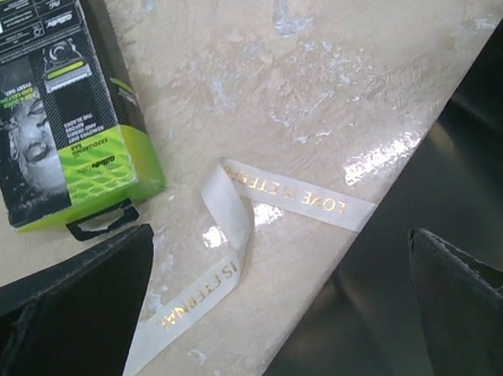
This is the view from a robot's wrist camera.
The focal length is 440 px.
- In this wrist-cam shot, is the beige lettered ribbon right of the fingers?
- no
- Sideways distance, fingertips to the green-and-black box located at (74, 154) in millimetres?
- left 153 mm
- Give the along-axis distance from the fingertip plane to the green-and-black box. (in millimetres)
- ~132 mm
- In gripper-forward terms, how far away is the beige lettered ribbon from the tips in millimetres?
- ~144 mm
